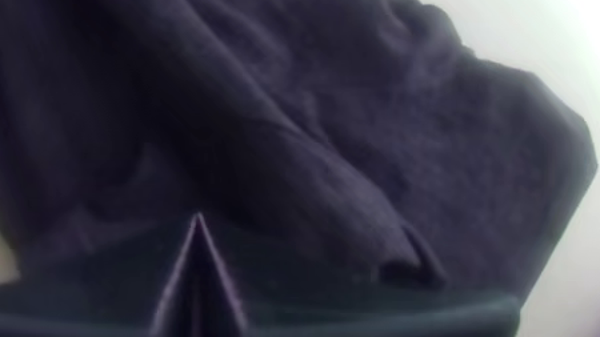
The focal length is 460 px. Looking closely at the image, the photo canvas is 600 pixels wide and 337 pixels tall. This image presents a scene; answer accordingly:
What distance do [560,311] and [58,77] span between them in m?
0.314

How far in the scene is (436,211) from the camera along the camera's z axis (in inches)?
8.25

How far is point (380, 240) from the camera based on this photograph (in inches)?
6.13

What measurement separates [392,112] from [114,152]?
0.120 m

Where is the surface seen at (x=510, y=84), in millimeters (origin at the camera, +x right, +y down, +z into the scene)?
(113, -40, 222)

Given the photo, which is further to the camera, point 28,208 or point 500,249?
point 500,249

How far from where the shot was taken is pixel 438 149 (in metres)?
0.212

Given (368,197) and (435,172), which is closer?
(368,197)

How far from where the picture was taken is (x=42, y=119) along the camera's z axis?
163mm

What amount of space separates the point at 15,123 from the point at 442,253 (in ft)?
0.654

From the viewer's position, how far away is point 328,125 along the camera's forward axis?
0.193 meters

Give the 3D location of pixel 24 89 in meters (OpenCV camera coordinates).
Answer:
(-0.112, -0.031, 0.162)

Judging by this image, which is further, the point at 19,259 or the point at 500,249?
the point at 500,249

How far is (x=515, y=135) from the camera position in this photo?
224mm

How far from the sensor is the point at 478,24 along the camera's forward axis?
0.832 ft

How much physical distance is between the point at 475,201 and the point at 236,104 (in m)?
0.134

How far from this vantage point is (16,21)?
0.532ft
